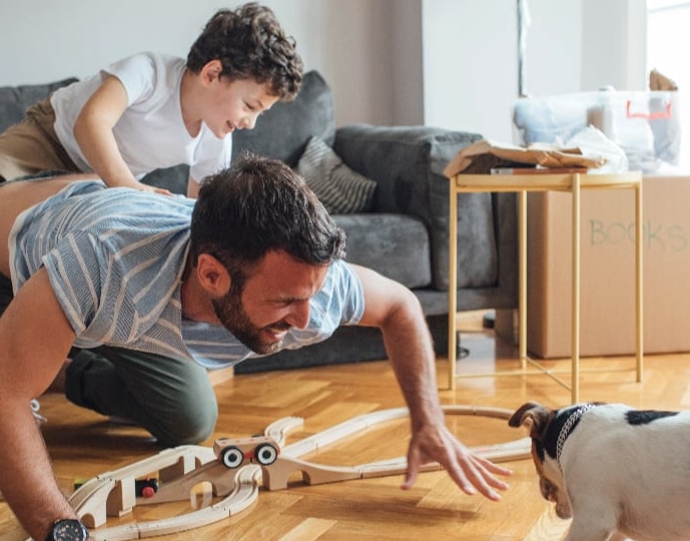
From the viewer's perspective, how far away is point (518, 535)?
5.03 ft

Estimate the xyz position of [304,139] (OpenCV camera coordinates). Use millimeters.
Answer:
(-116, -378, 3212)

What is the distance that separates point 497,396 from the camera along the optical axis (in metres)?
2.47

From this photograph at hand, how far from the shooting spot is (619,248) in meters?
2.81

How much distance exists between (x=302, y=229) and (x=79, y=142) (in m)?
0.87

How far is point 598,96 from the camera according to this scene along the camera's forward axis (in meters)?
2.90

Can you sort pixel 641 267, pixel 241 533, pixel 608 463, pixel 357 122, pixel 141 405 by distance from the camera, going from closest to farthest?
pixel 608 463 → pixel 241 533 → pixel 141 405 → pixel 641 267 → pixel 357 122

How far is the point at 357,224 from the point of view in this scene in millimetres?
2700

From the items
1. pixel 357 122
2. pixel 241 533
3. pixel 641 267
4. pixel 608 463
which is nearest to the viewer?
pixel 608 463

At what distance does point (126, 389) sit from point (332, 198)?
1.01 metres

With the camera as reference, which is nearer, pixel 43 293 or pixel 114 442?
pixel 43 293

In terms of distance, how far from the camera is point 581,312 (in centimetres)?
283

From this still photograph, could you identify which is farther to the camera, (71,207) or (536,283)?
(536,283)

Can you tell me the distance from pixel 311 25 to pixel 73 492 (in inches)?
89.2

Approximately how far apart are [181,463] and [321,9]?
221cm

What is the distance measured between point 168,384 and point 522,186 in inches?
34.4

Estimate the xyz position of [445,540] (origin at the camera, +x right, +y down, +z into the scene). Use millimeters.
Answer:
(139, 374, 1517)

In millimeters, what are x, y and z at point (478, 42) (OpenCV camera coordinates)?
(436, -746, 3641)

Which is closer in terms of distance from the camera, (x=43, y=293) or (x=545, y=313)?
(x=43, y=293)

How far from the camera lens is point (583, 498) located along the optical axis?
4.17ft

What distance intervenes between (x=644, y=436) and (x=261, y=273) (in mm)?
482

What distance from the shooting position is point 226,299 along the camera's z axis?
1325 mm

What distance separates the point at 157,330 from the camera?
140 centimetres
